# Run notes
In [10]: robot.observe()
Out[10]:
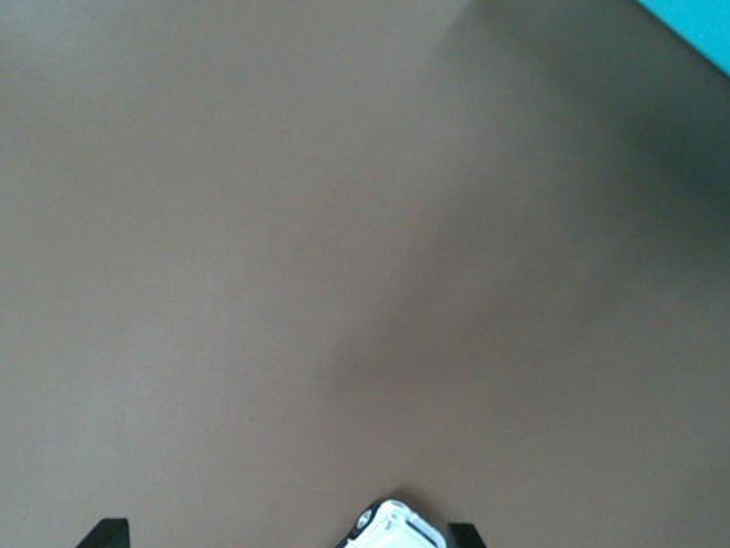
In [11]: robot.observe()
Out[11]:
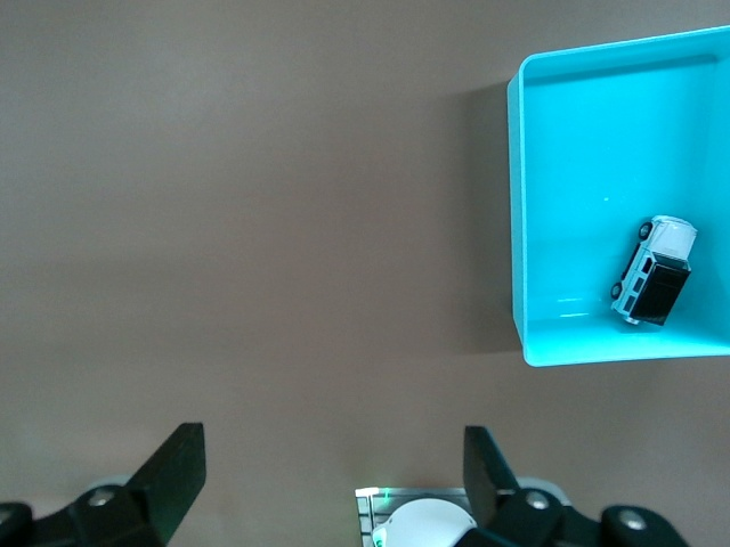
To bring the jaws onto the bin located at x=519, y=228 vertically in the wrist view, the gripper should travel 7 cm up.
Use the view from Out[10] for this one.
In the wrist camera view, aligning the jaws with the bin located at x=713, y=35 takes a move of 20 cm to the right and 19 cm up.
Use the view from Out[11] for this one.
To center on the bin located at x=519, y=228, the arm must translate right.
